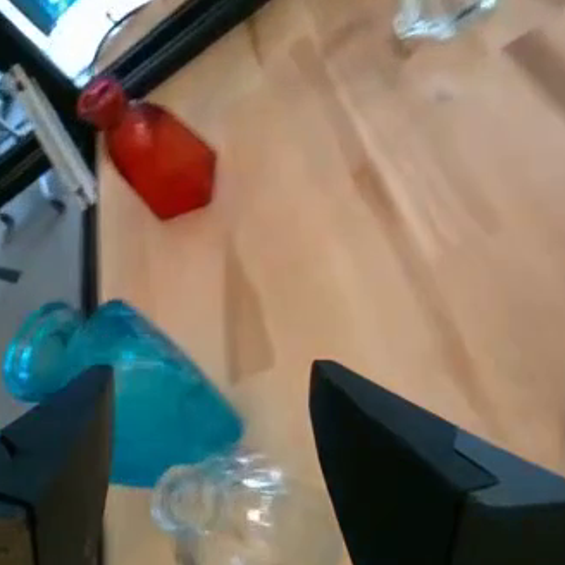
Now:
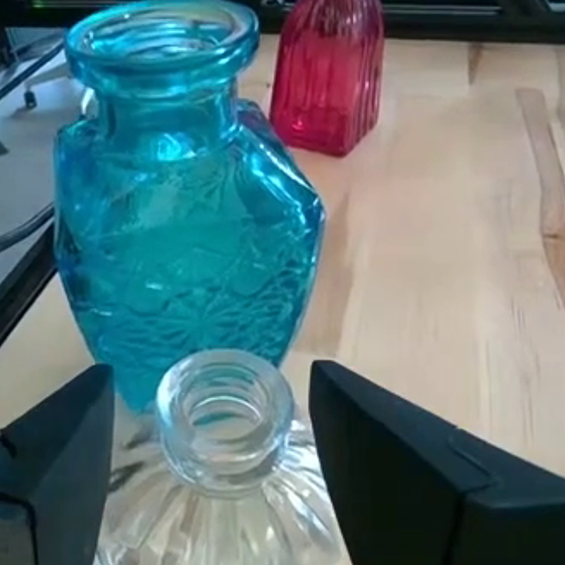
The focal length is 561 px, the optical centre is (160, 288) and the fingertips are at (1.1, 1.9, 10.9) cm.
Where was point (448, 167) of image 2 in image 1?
[277, 161]
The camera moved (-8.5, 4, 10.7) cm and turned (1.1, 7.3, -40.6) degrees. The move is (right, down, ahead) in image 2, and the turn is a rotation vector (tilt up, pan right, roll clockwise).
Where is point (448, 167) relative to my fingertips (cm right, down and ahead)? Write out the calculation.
In image 1: (277, 161)
Lens distortion: small
With the camera's turn undone = (277, 161) rotated by (-1.1, -7.3, 40.6) degrees = (258, 254)
Parallax in x = 258 − 448 = -190 px
Pixels from centre = 258 − 160 = 98 px
Depth = (focal length × move right − pixels from centre × move ahead) ÷ parallax = (561 × (-8.5) − 98 × 10.7) ÷ (-190) = (-4768.5 − 1048.6) ÷ (-190) = -5817.1 ÷ (-190) = 30.6 cm
Right of the camera = (x − centre x) × depth ÷ focal length = (448 − 160) × 30.6 ÷ 561 = 15.7 cm
Down from the camera = (y − centre y) × depth ÷ focal length = (167 − 288) × 30.6 ÷ 561 = -6.6 cm
Offset = (right, down, depth) − fingertips = (15.7, -6.6, 30.6) − (1.1, 1.9, 10.9) = (14.6, -8.5, 19.7) cm
Would the fingertips close on that exact spot? no
